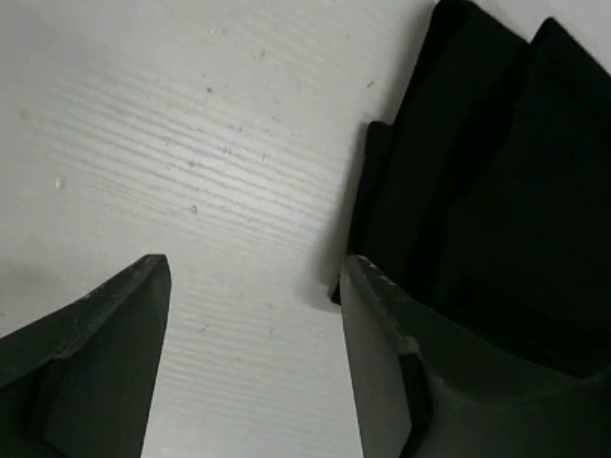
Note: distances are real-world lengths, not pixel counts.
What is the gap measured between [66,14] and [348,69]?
4.66 inches

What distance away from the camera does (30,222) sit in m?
0.186

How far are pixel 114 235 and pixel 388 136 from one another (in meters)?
0.128

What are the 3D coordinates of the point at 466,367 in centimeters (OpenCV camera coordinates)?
(2.1, 1.8, 7.8)

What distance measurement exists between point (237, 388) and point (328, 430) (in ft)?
0.167

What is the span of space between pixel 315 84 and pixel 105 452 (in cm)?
18.0

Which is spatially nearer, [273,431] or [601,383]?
[601,383]

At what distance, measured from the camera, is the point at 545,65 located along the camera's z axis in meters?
0.307

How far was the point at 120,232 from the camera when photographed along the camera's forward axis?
0.663 feet

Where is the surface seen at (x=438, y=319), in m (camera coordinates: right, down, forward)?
(0.022, 0.015, 0.101)

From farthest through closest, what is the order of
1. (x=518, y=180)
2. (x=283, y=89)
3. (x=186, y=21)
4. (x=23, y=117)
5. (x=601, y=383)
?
(x=518, y=180) > (x=283, y=89) > (x=186, y=21) > (x=23, y=117) > (x=601, y=383)

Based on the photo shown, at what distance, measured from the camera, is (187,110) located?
0.214m

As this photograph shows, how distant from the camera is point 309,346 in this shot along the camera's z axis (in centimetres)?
24.8

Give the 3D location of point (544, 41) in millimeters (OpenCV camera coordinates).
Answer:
(124, -98, 305)

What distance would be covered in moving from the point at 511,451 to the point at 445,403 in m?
0.012

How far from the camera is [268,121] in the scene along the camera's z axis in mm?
233

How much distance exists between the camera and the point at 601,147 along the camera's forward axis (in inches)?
13.15

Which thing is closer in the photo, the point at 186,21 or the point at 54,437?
the point at 54,437

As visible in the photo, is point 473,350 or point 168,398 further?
point 168,398

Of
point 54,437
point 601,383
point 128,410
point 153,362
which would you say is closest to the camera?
point 601,383

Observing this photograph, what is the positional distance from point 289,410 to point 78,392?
0.169 meters

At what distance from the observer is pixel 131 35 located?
0.201m

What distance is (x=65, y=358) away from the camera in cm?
8.2
